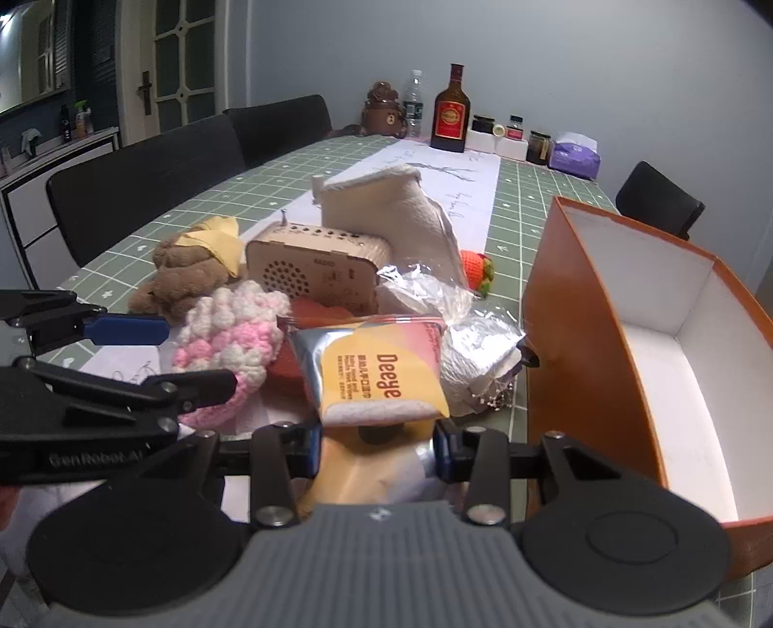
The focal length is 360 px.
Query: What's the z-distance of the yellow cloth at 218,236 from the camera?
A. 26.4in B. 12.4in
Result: B
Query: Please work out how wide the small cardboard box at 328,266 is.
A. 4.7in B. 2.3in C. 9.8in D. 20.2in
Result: B
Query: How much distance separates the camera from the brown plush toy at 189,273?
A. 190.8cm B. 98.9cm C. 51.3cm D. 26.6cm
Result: D
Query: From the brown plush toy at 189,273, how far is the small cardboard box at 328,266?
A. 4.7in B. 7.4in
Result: A
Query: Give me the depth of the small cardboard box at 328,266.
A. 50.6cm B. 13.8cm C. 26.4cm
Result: C
